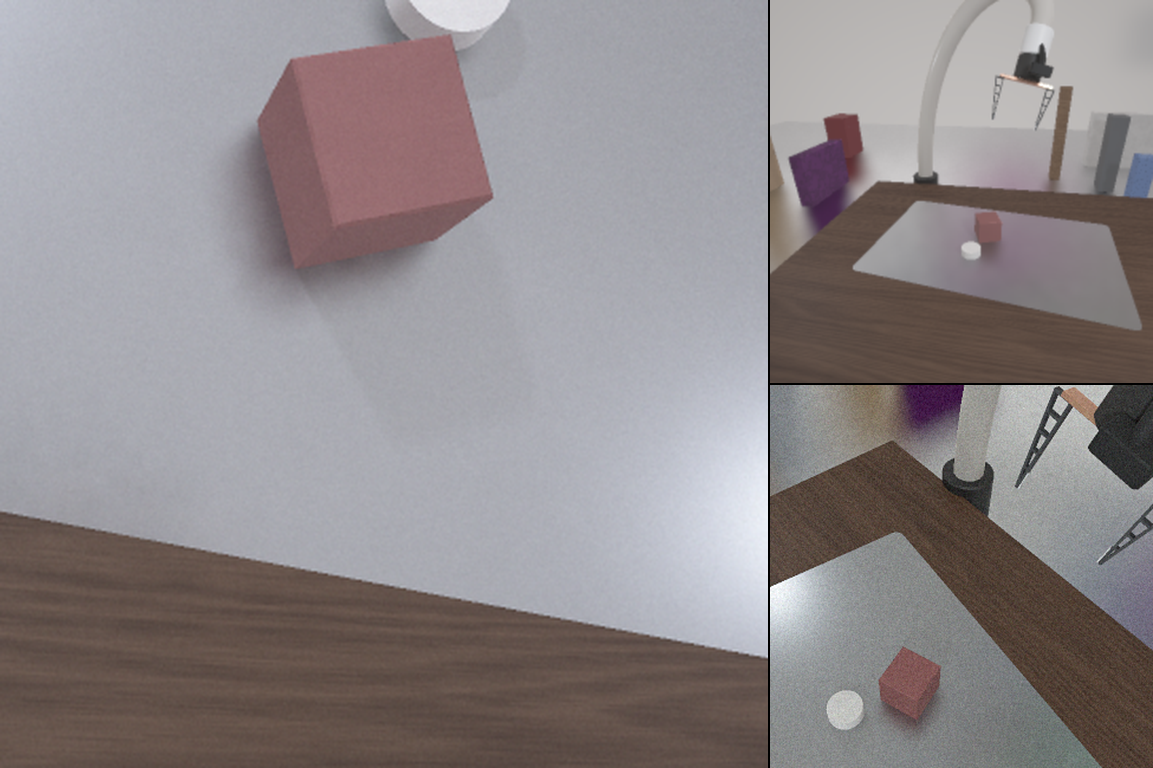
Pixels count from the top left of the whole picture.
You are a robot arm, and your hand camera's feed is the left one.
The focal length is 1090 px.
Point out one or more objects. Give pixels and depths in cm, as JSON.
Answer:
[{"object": "cube", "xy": [373, 149], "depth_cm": 32.9}]

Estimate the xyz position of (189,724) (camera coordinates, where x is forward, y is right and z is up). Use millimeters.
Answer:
(341, -62, -110)

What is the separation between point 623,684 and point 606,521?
5.8 centimetres

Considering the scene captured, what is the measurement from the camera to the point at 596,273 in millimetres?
408

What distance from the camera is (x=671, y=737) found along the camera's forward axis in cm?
39.3

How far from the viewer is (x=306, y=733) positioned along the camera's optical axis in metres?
0.352

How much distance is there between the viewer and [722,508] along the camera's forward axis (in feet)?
1.350

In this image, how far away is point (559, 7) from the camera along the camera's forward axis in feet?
1.370

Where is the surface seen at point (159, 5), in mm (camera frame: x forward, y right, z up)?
(369, -76, 128)

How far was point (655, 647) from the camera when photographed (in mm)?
396

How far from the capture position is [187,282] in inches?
14.16

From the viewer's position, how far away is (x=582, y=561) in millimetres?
391

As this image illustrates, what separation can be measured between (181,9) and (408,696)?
24.6 cm
